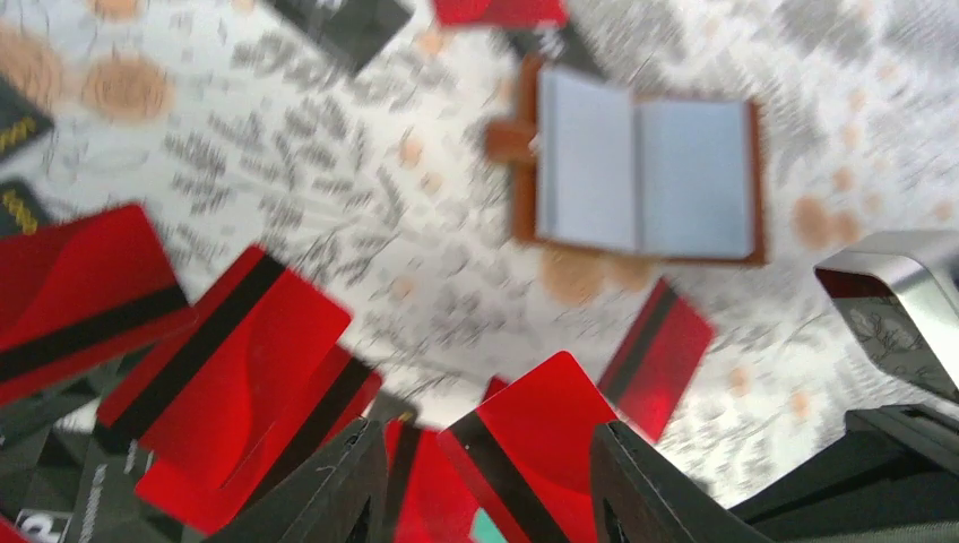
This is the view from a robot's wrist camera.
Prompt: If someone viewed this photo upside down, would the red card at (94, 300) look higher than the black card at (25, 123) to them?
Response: yes

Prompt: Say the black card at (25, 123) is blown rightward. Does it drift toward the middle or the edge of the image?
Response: the middle

